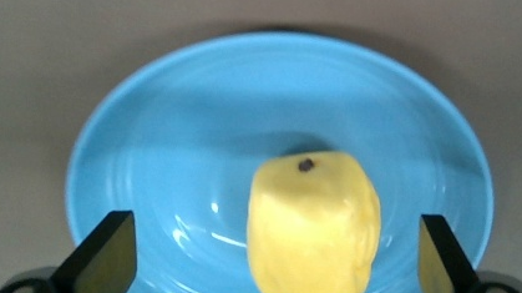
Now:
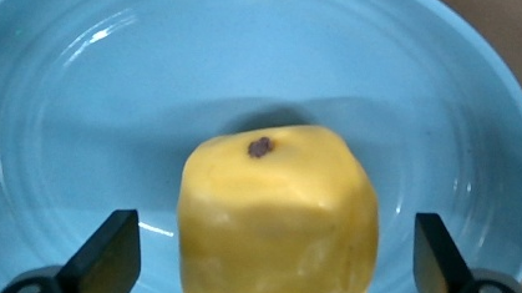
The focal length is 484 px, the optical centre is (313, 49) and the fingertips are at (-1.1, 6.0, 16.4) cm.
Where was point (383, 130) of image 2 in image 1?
[382, 152]
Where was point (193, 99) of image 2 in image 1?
[256, 132]
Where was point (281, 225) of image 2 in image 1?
[320, 216]
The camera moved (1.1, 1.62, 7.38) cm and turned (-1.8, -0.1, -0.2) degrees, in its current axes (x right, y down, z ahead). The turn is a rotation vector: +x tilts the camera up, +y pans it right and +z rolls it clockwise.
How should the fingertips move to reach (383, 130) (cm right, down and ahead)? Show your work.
In image 1: (382, 152)
Lens distortion: small
Without the rotation = (382, 152) rotated by (1.8, 0.1, 0.2) degrees = (382, 136)
Parallax in y = 136 - 130 = 6 px, too small to triangulate
Depth ~ 15.5 cm
Right of the camera = (x - centre x) * depth / focal length = (383 - 313) * 15.5 / 484 = 2.2 cm
Down from the camera = (y - centre y) * depth / focal length = (130 - 49) * 15.5 / 484 = 2.6 cm
Offset = (right, down, depth) - fingertips = (2.2, 2.6, 15.5) - (-1.1, 6.0, 16.4) = (3.3, -3.4, -0.9) cm
Between the fingers? no
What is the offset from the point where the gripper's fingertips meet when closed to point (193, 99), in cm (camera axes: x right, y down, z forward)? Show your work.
In image 1: (256, 132)
Lens distortion: small
Without the rotation = (256, 132) rotated by (1.8, 0.1, 0.2) degrees = (257, 116)
Parallax in x = 257 - 193 = 64 px
Pixels from centre = 257 - 313 = -56 px
Depth = (focal length * move right - pixels from centre * move ahead) / parallax = (484 * 1.1 - (-56) * 7.38) / 64 = (532.4 - (-413.28)) / 64 = 945.68 / 64 = 14.8 cm
Right of the camera = (x - centre x) * depth / focal length = (193 - 313) * 14.8 / 484 = -3.7 cm
Down from the camera = (y - centre y) * depth / focal length = (99 - 49) * 14.8 / 484 = 1.5 cm
Offset = (right, down, depth) - fingertips = (-3.7, 1.5, 14.8) - (-1.1, 6.0, 16.4) = (-2.6, -4.5, -1.6) cm
Between the fingers? no
